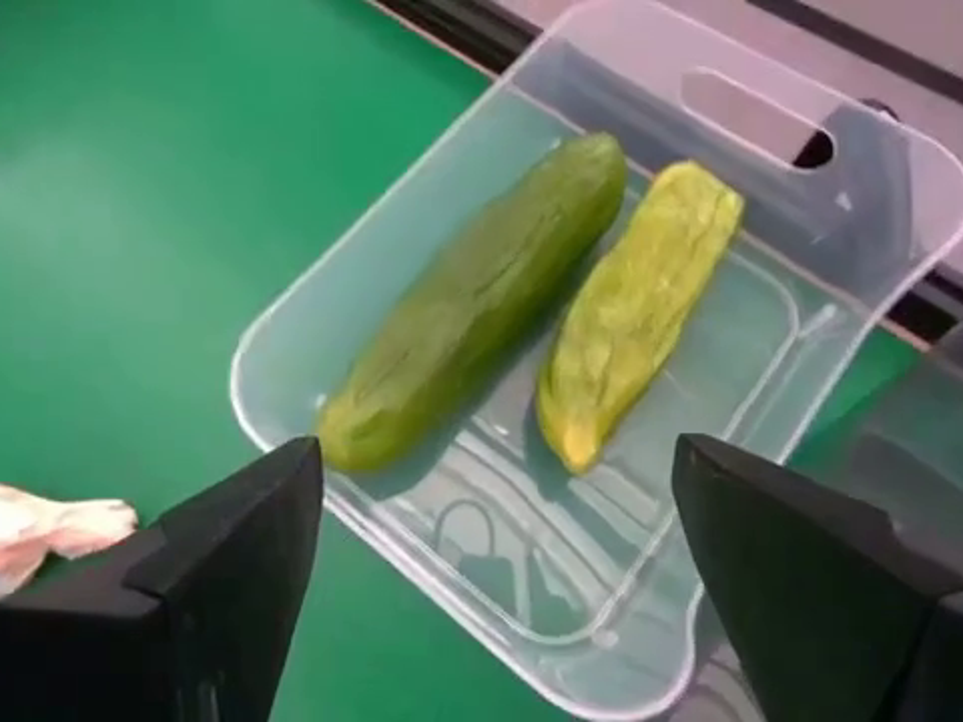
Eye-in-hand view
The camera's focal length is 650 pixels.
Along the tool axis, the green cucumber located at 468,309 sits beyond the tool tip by 11.6 centimetres.
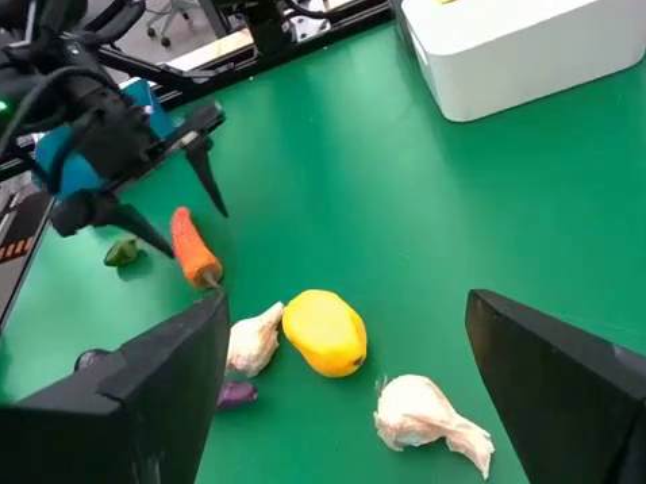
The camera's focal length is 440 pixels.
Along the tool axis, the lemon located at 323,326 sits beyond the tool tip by 15.9 centimetres.
